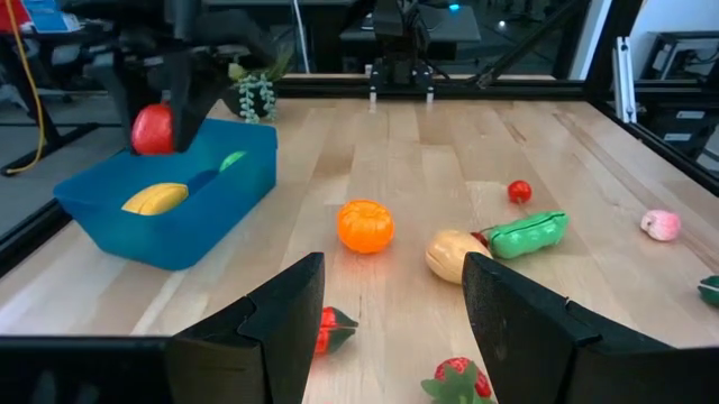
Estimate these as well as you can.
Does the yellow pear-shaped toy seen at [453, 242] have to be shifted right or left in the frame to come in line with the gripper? left
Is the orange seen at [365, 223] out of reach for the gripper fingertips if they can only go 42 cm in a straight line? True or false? false
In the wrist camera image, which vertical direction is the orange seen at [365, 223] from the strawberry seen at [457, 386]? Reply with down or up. up
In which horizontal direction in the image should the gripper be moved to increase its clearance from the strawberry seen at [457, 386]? left
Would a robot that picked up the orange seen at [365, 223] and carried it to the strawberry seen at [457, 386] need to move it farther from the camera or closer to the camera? closer
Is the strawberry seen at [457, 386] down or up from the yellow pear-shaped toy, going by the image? down
